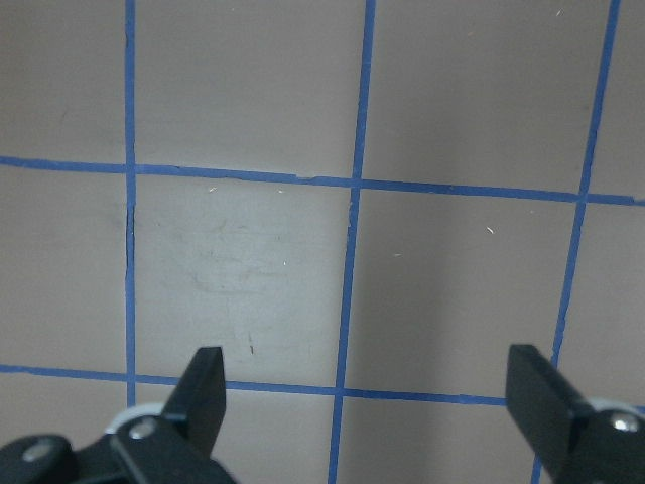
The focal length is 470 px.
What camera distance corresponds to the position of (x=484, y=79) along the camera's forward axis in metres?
0.482

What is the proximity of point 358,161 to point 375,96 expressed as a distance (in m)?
0.069

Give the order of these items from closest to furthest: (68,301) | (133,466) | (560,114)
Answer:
1. (133,466)
2. (560,114)
3. (68,301)

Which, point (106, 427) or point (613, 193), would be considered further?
point (106, 427)

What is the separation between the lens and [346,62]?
48.0 centimetres

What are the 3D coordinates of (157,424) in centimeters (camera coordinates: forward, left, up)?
(10.0, 3.6, -3.8)

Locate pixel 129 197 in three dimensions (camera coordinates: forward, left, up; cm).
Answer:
(50.1, 21.0, 5.0)

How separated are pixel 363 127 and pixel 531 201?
196 mm

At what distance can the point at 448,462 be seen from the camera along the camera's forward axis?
0.537m

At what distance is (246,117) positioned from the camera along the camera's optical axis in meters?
0.488

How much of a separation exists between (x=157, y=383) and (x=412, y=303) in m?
0.302

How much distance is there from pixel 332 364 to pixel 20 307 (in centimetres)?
35.3

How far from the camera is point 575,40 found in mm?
477

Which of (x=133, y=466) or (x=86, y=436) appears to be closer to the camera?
(x=133, y=466)

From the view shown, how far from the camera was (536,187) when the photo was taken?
496 mm

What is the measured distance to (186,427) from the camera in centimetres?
10.4

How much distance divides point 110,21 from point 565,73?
47.0cm

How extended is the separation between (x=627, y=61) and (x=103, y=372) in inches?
25.87

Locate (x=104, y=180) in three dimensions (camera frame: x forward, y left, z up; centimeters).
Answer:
(49.9, 23.6, 6.7)

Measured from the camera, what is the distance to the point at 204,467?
0.280 feet

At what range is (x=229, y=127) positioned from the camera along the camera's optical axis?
1.608ft

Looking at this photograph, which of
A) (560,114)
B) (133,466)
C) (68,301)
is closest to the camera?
(133,466)
